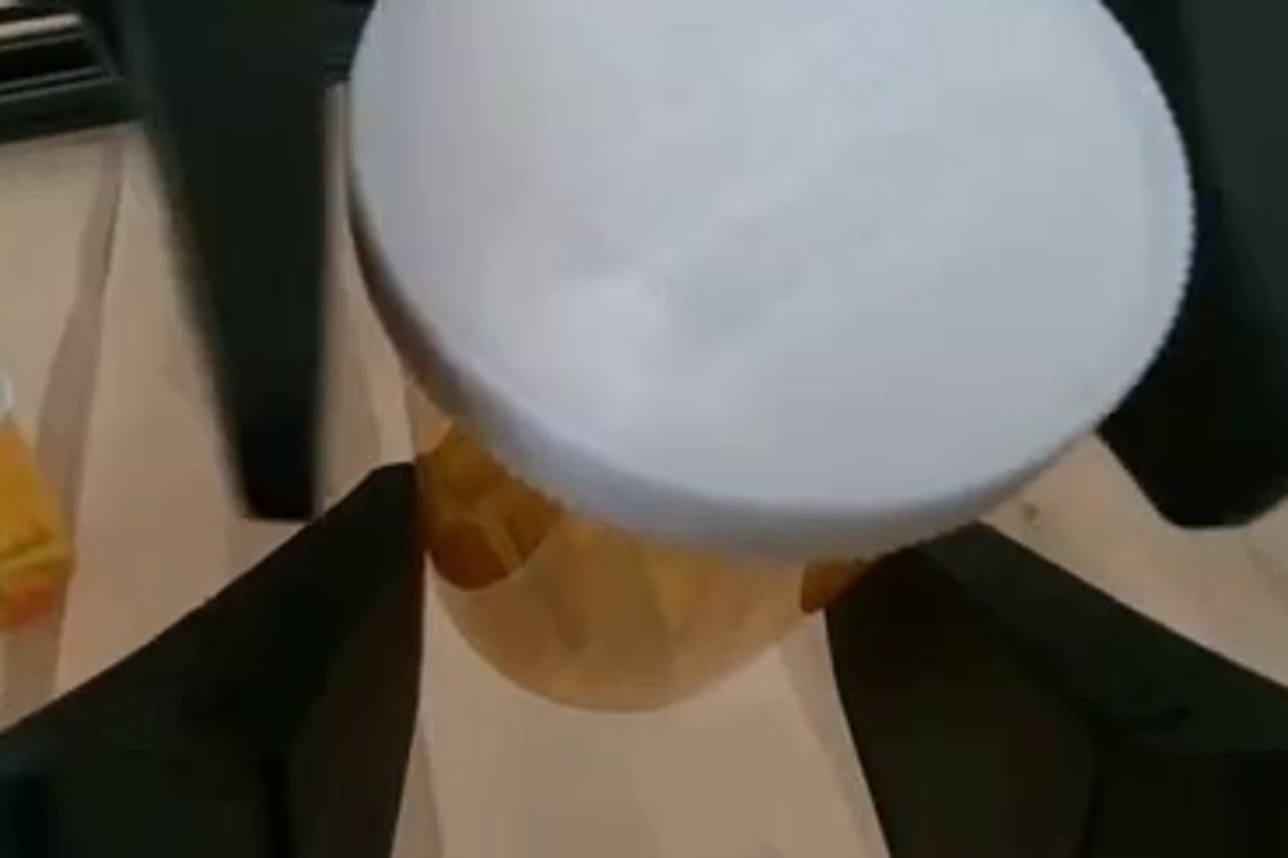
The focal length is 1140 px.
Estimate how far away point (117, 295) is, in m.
0.411
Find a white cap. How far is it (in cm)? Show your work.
Location: (778, 208)
Endpoints: (351, 194), (1188, 194)
Apparent span = 1188 - 351 = 837 px
Physical span ≈ 4.6 cm
Distance = focal length · physical span / apparent span = 1140 · 4.6 / 837 = 6.3 cm
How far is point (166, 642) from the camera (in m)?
0.069
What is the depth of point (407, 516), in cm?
9.4
